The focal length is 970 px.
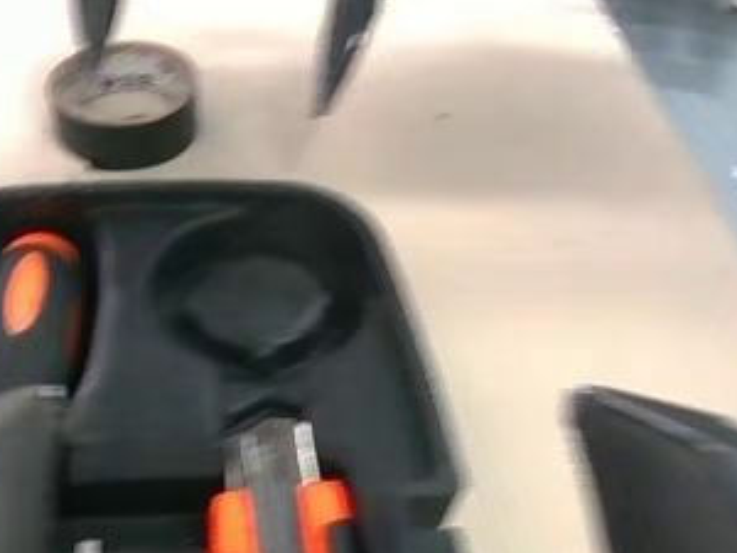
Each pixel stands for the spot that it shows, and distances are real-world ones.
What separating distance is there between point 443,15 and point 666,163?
113mm

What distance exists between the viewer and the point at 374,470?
0.209 metres

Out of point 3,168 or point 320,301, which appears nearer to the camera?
point 320,301

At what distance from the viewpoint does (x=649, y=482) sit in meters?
0.089

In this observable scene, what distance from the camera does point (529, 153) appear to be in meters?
0.337

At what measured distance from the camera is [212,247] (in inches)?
10.26

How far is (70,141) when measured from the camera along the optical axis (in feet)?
1.038

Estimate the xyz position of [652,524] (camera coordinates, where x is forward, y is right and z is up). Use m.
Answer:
(0.088, 0.025, -0.022)

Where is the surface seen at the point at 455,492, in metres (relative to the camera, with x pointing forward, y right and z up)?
(0.203, 0.018, -0.045)

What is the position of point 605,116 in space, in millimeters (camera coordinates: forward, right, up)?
(356, 81, 54)

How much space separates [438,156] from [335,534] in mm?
165

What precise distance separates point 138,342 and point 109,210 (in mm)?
50

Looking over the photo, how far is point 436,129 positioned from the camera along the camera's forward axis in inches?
13.54

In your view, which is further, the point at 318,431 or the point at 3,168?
the point at 3,168

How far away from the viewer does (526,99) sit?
360 mm

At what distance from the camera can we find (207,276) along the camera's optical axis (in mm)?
255

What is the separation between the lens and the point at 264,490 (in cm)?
20.7

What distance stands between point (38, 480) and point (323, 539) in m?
0.113

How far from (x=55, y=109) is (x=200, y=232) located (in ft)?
0.300

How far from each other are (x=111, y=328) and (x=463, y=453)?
0.092 meters
